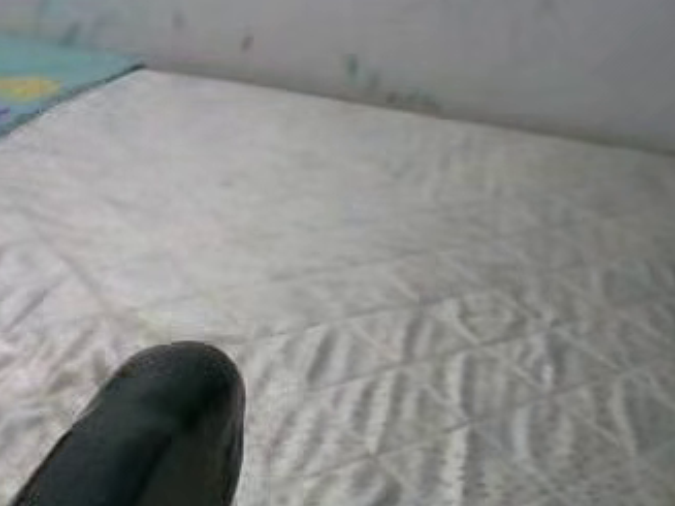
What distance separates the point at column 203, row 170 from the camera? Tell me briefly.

Roughly 116.0 cm from the viewpoint.

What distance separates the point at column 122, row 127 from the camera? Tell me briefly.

Roughly 127.9 cm from the viewpoint.

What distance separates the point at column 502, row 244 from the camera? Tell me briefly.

Roughly 102.9 cm from the viewpoint.

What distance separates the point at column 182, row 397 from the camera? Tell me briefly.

Roughly 8.7 cm from the viewpoint.

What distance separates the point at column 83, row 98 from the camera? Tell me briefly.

Roughly 138.5 cm from the viewpoint.

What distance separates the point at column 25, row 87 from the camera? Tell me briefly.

Roughly 137.8 cm from the viewpoint.

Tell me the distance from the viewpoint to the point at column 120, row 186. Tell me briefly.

Approximately 108.8 cm.

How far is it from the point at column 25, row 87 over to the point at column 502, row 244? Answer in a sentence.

My estimate is 79.4 cm.

